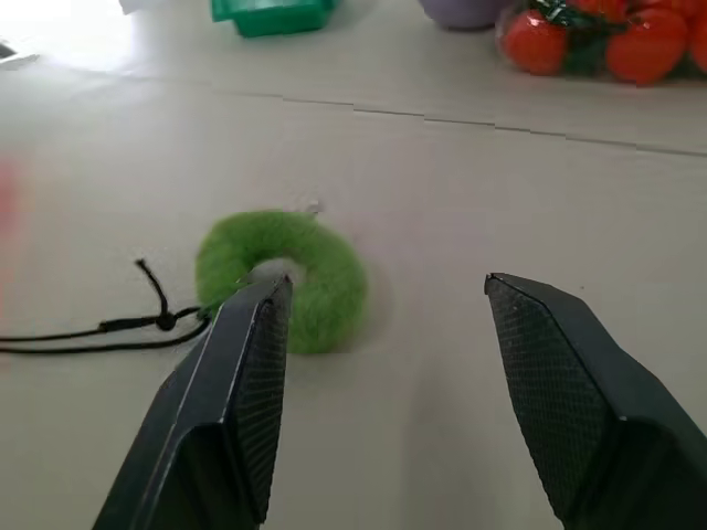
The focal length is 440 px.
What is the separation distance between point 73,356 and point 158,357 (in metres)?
0.038

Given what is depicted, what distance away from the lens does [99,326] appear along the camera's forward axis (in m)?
0.182

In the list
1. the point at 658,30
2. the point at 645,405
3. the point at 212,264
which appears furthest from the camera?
the point at 658,30

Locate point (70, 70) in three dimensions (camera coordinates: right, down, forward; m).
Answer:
(-0.326, -0.228, 0.506)

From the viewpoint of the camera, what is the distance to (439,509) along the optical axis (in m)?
0.095

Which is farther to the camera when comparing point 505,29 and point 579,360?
point 505,29

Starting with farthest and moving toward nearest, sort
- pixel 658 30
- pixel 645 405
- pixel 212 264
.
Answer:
1. pixel 658 30
2. pixel 212 264
3. pixel 645 405

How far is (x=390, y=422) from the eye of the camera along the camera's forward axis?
11.9 cm

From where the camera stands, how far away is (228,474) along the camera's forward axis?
0.061m

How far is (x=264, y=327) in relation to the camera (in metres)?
0.075

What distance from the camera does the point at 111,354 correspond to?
0.170 m

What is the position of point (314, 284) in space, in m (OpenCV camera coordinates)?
(-0.012, 0.007, 0.156)

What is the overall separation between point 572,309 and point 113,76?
0.529 meters

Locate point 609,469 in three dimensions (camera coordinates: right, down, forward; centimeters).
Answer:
(3.6, 2.9, 6.0)

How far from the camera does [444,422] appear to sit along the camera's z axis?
113 millimetres

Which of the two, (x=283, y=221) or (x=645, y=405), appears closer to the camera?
(x=645, y=405)

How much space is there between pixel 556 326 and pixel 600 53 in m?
0.282

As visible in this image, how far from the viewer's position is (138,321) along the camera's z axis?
0.592 feet

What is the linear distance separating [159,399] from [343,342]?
95 millimetres

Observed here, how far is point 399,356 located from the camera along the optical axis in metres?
0.142

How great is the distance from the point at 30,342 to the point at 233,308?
0.510 ft

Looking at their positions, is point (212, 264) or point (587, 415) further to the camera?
point (212, 264)

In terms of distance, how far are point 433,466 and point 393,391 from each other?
0.028 meters
